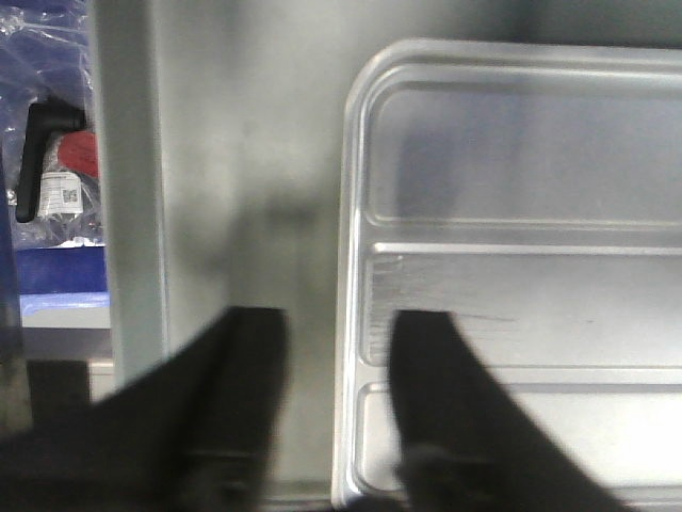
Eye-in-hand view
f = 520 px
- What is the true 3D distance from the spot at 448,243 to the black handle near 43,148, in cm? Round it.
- 62 centimetres
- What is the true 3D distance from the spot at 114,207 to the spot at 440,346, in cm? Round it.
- 10 centimetres
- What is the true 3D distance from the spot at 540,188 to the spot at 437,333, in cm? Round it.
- 7 centimetres
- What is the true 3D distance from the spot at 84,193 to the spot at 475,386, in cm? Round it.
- 65 centimetres
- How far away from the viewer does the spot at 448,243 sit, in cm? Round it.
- 15 centimetres
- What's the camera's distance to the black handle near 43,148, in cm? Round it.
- 64 centimetres
